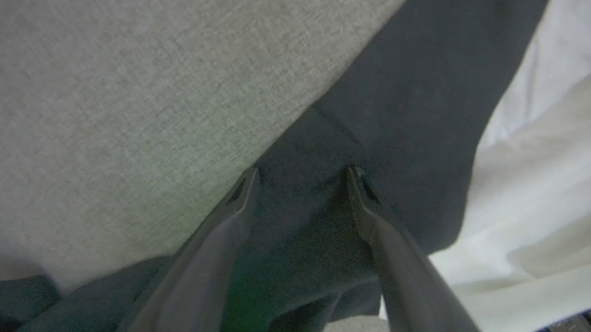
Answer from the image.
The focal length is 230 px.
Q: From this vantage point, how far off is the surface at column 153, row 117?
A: It's 9.6 cm away.
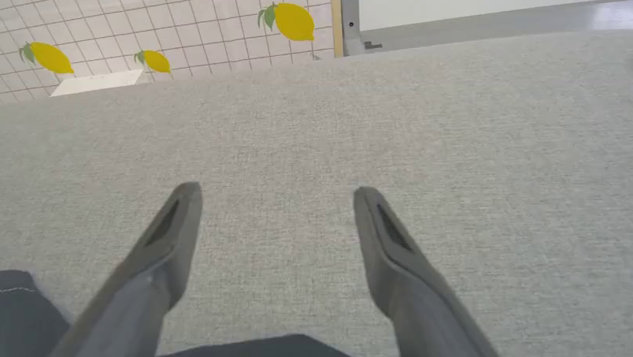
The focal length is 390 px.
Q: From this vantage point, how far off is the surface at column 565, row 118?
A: It's 26.0 cm away.
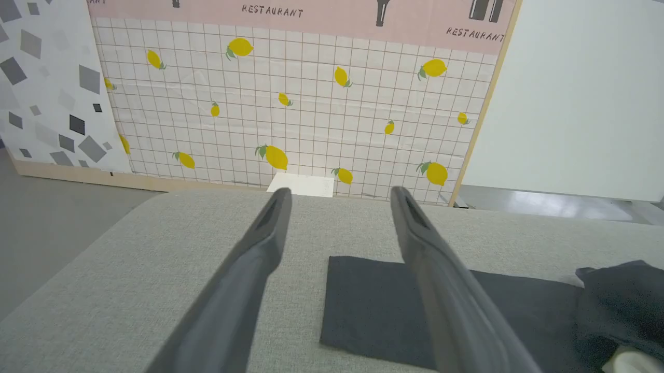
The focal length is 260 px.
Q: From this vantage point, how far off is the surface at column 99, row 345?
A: It's 19.9 cm away.
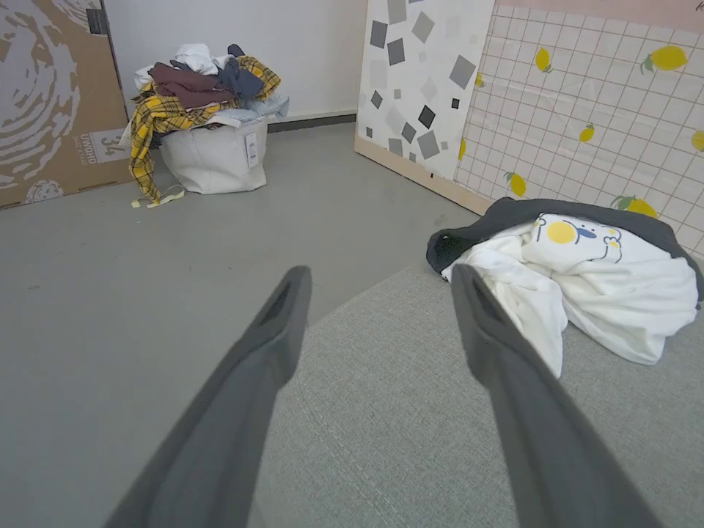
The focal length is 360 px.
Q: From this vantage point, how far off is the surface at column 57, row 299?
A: It's 84.0 cm away.
